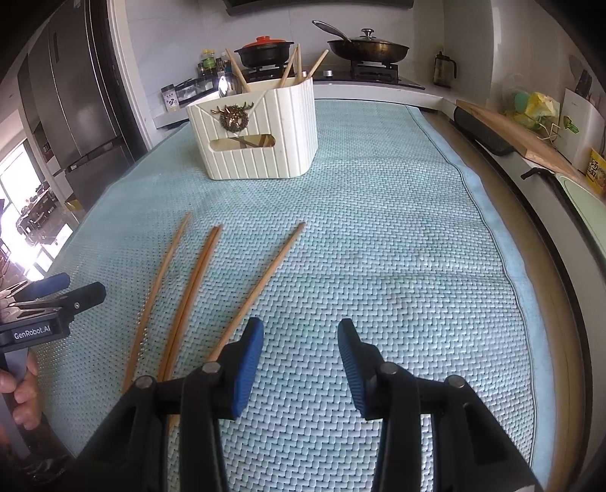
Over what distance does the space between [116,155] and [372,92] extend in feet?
3.48

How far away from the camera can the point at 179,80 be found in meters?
0.71

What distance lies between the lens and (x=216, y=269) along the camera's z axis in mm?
214

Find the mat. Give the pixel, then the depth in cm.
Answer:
[417, 265], 19.2 cm

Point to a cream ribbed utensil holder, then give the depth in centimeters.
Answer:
(258, 140), 25.9 centimeters

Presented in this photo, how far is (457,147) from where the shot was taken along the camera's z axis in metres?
0.35

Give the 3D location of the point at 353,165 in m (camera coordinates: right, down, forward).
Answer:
(0.076, -0.134, 0.300)

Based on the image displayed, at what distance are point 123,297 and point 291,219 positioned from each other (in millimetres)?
207

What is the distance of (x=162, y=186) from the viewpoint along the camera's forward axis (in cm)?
34.4

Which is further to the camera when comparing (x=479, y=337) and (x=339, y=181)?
(x=339, y=181)

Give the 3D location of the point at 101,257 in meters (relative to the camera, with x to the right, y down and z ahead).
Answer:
(-0.295, -0.006, 0.253)

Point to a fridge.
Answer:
[76, 95]

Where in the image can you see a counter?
(530, 151)

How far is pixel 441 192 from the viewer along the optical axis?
0.848 feet

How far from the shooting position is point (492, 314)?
0.482 ft

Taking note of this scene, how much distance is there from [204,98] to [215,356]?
1.135 ft

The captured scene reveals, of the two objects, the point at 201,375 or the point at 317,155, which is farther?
the point at 317,155

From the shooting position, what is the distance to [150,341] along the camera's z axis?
16.4 cm

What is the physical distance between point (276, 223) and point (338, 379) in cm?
16.1

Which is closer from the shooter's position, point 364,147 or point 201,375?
point 201,375

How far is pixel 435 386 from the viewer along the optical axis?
0.06 metres
